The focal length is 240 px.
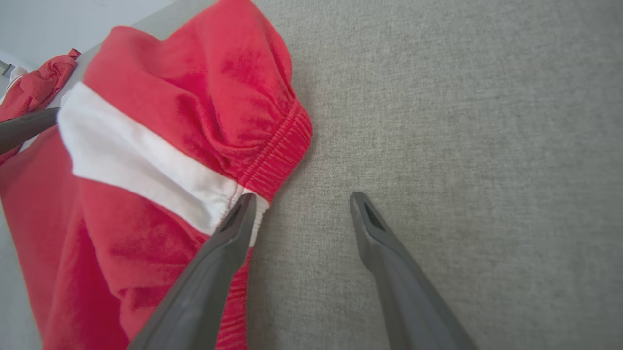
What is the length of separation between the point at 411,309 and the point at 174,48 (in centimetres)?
14.4

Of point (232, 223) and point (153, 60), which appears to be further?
point (153, 60)

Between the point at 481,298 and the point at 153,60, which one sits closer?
the point at 481,298

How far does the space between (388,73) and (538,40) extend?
0.06 meters

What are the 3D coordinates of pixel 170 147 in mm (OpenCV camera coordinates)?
(-55, -10, 93)

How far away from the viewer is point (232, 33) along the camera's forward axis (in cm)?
10.1

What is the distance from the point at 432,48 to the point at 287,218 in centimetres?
10.5

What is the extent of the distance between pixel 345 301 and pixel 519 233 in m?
0.07

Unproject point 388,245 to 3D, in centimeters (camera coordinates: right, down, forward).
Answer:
(2.4, 2.3, 7.5)

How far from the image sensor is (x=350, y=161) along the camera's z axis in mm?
107

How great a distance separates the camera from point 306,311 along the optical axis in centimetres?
9.6

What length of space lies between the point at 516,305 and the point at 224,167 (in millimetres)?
113

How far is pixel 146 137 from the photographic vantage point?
9.5 cm

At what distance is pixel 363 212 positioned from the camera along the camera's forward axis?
9.0 cm

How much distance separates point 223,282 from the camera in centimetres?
7.2

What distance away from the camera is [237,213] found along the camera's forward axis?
0.09 metres

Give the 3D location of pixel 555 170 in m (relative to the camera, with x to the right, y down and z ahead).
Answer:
(0.084, -0.001, 0.078)

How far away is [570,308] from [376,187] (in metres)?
0.07

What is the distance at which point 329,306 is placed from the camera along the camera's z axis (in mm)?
93

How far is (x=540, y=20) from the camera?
96 mm

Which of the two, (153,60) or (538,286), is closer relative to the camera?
(538,286)
